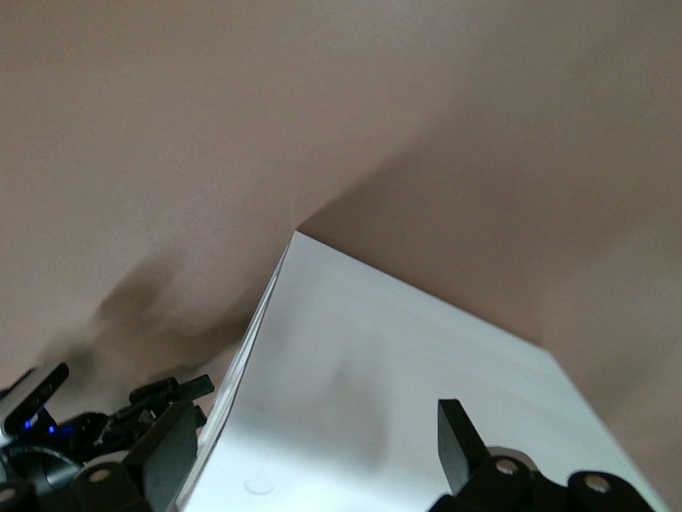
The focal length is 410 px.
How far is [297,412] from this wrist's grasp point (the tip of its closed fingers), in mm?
65

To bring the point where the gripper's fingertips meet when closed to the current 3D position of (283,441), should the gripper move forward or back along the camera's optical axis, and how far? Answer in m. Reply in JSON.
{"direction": "forward", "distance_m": 0.041}

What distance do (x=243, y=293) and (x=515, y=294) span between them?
323 millimetres

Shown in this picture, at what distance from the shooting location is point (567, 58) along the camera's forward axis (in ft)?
1.27

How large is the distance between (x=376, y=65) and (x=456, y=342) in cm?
28.0

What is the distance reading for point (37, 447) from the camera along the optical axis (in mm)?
384

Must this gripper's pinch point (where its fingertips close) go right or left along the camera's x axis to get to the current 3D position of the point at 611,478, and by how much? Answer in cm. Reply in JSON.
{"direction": "right", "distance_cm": 7.3}

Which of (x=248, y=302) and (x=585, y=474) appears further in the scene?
(x=248, y=302)

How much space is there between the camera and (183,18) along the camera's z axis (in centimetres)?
38.1

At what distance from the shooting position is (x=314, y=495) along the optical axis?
0.21 meters

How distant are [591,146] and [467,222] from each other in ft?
0.47

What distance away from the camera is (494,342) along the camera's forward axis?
1.482 feet

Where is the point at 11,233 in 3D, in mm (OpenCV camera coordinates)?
(-381, -28, 468)

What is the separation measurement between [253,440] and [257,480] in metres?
0.03

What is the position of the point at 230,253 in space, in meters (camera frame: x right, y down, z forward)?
(-0.129, -0.005, 0.473)

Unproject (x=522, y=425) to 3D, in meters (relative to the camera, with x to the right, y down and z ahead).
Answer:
(0.143, 0.134, 0.328)

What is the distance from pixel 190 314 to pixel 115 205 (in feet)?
0.50

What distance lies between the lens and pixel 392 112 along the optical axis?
410 mm

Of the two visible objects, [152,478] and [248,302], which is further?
[248,302]

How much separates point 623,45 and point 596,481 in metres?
0.43

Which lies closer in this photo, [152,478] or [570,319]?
[152,478]

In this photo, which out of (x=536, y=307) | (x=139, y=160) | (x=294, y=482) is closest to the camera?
(x=294, y=482)

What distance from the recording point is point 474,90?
40.1 cm

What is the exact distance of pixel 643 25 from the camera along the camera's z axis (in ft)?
1.23

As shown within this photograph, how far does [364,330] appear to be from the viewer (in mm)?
337

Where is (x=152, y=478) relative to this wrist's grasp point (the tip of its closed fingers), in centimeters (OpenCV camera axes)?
(-4.4, 0.3, -4.7)

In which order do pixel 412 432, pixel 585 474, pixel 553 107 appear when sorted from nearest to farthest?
pixel 585 474 → pixel 412 432 → pixel 553 107
